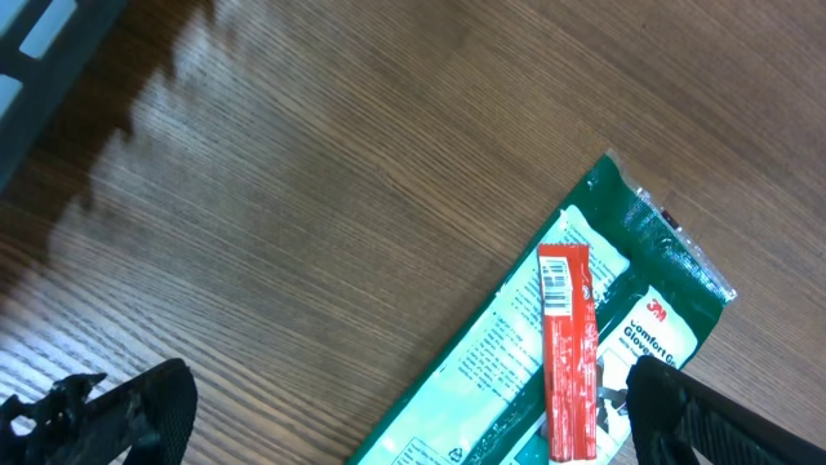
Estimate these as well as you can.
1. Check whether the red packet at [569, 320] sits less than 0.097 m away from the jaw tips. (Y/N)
N.
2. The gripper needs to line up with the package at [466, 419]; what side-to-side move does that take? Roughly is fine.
Just about 3 cm to the right.
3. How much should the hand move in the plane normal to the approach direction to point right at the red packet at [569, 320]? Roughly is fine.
Shift 9 cm to the right and 7 cm down.
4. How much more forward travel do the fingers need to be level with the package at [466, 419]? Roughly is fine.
Approximately 9 cm.
